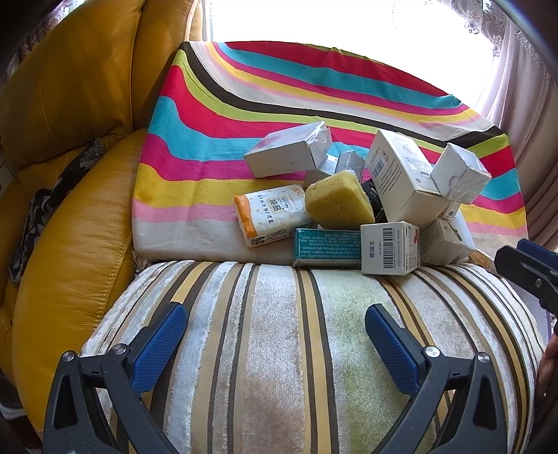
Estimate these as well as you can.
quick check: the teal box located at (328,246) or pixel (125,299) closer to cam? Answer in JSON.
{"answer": "pixel (125,299)"}
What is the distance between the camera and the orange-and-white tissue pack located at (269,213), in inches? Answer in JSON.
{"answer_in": 7.8}
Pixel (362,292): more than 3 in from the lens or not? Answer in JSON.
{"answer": true}
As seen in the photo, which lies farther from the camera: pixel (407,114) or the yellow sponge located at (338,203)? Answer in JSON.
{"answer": "pixel (407,114)"}
